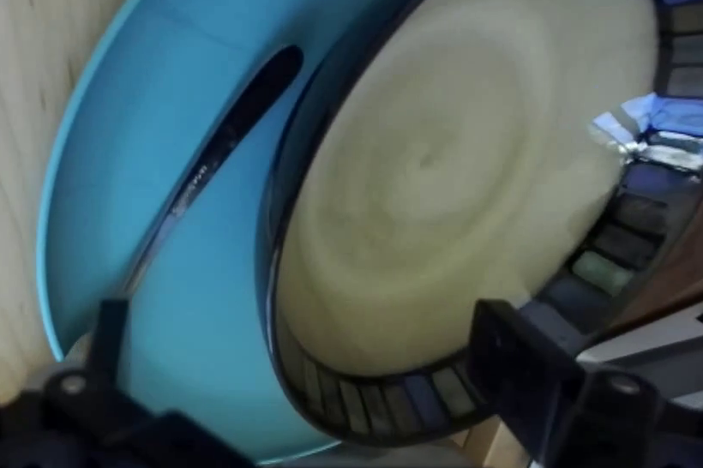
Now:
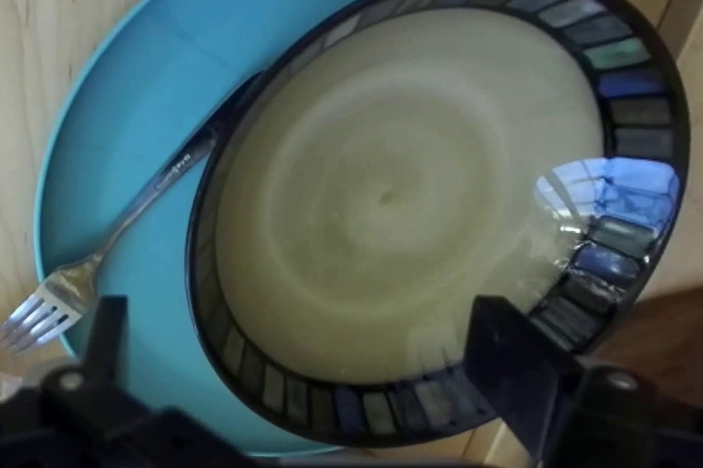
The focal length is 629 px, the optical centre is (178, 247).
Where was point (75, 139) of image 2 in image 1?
[68, 184]
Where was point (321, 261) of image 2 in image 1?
[364, 246]
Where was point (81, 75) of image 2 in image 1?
[69, 106]
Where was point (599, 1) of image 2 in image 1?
out of view
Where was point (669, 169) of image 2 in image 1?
out of view
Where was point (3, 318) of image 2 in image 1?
hidden
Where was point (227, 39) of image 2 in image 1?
[238, 14]
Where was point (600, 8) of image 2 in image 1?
out of view
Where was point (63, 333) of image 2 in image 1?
hidden
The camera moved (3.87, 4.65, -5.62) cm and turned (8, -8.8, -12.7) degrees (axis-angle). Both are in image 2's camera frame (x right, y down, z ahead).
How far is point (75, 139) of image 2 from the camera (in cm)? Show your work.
Match in image 1: (68, 184)
Lens distortion: small
Without the rotation = (68, 184) rotated by (-8, 8.8, 12.7) degrees = (172, 260)
Shift in y = 260 - 139 = 121 px
Pixels from centre = 260 - 247 = 13 px
Depth = (focal length · move down - pixels from centre · move ahead) / shift = (629 · 4.65 - 13 · (-5.62)) / 121 = (2924.85 - (-73.06)) / 121 = 2997.91 / 121 = 24.8 cm
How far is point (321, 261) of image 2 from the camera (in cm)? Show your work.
Match in image 1: (364, 246)
Lens distortion: small
Without the rotation = (364, 246) rotated by (-8, 8.8, 12.7) degrees = (463, 392)
Shift in x = 463 - 321 = 142 px
Pixels from centre = 463 - 178 = 285 px
Depth = (focal length · move right - pixels from centre · move ahead) / shift = (629 · 3.87 - 285 · (-5.62)) / 142 = (2434.23 - (-1601.7)) / 142 = 4035.93 / 142 = 28.4 cm
